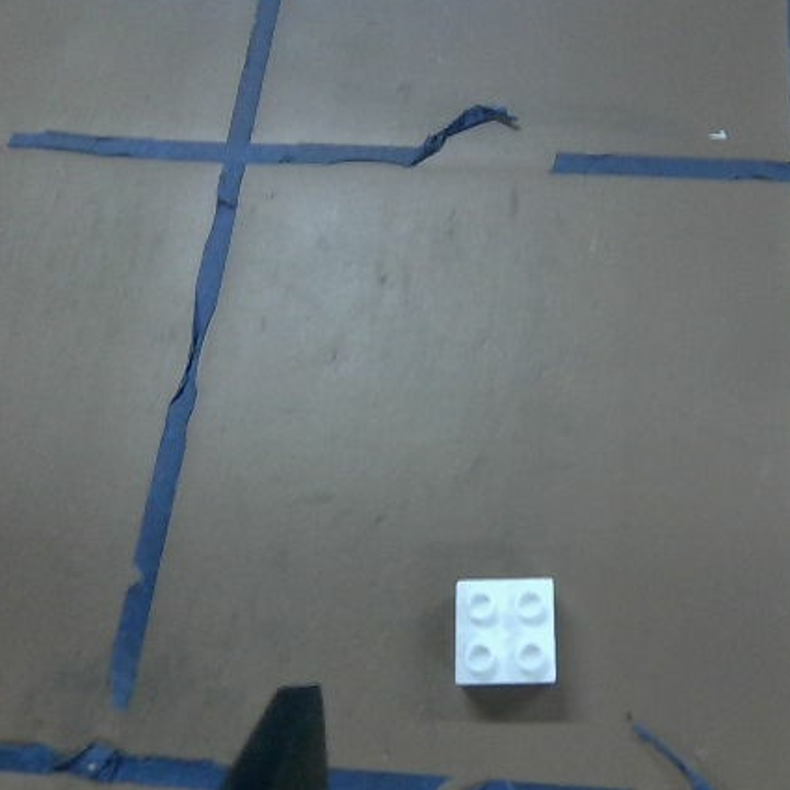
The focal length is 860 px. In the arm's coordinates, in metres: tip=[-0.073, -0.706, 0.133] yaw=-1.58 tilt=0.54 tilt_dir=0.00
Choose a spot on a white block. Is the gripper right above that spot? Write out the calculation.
White block: at (504, 614)
Going straight down, the gripper lands at: (562, 738)
Error right in the picture ≈ -0.017 m
Error up in the picture ≈ 0.036 m
Picture right, in the arm's axes = (cos(yaw), sin(yaw)) = (cos(-1.58), sin(-1.58)) = (-0.009, -1.000)
Picture up, in the arm's axes = (-sin(yaw), cos(yaw)) = (1.000, -0.009)
Move = error right · picture right + error up · picture up = -0.017 · (-0.009, -1.000) + 0.036 · (1.000, -0.009) = (0.036, 0.017) m
New position = tip + move = (-0.073, -0.706) + (0.036, 0.017) = (-0.037, -0.689) m
Distance to move = √(0.036² + 0.017²) = 0.040 m
Lined up (within 0.02 m)? 0.040 ≥ 0.02, so no
